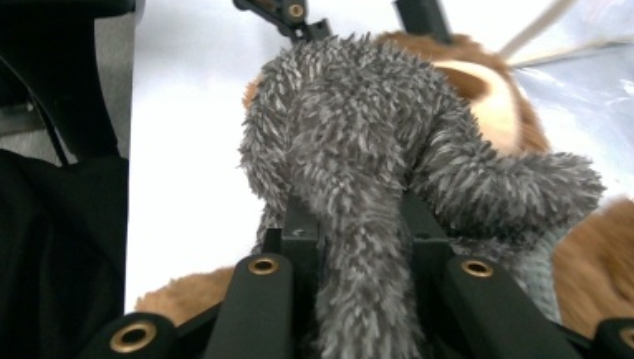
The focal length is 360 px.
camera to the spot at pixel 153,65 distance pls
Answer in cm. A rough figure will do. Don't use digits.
Thirty-one centimetres
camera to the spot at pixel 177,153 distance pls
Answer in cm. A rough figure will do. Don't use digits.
Twenty-six centimetres
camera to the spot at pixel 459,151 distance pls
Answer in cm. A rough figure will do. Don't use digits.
Ten centimetres
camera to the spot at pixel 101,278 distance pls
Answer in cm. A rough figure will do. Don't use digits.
Twenty-nine centimetres
